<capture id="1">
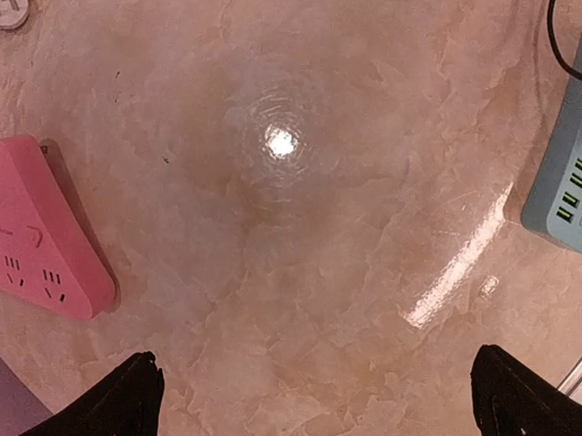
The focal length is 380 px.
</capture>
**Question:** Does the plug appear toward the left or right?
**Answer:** left

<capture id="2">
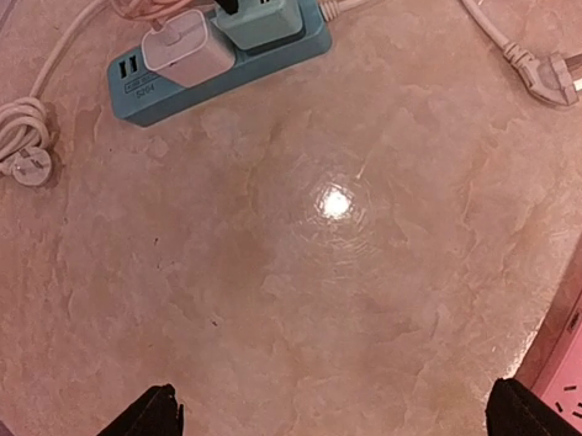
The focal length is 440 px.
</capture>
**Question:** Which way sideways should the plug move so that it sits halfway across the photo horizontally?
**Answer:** left

